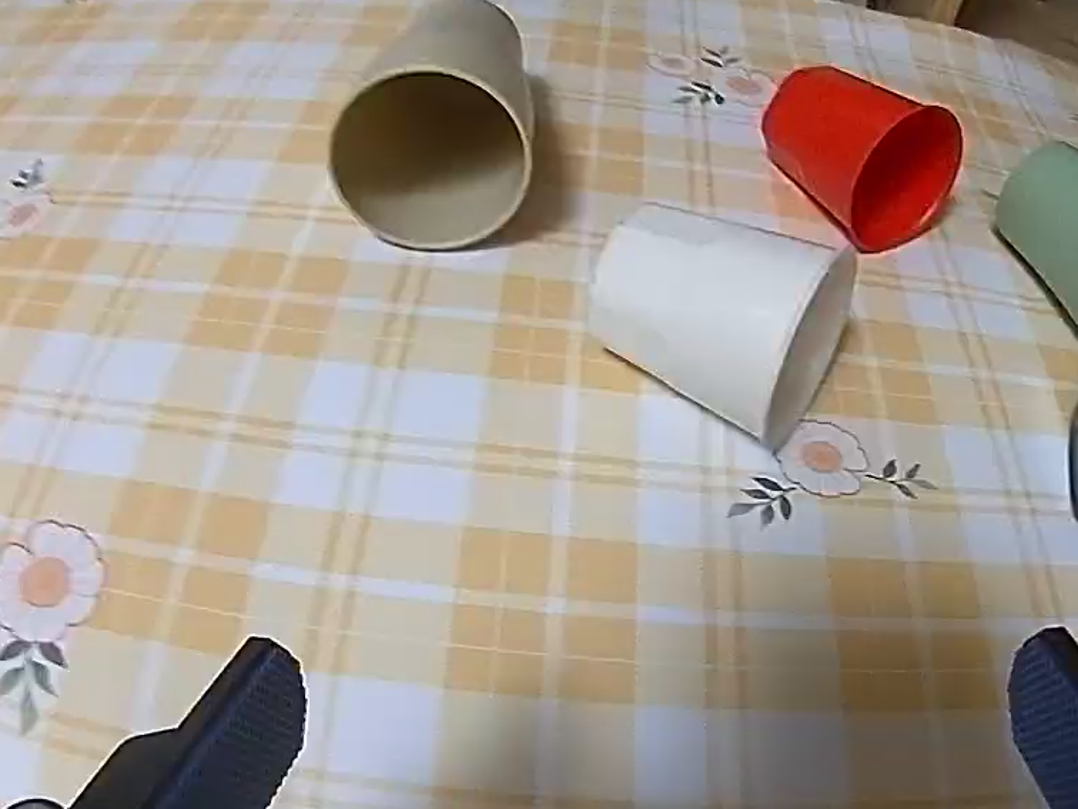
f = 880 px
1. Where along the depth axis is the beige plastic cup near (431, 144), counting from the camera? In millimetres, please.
I'd estimate 316 millimetres.
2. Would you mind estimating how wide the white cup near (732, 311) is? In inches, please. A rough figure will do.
I'd say 2 inches.
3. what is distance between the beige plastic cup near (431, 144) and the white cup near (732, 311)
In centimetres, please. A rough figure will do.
My estimate is 15 centimetres.
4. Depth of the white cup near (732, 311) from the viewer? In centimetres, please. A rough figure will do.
I'd say 24 centimetres.
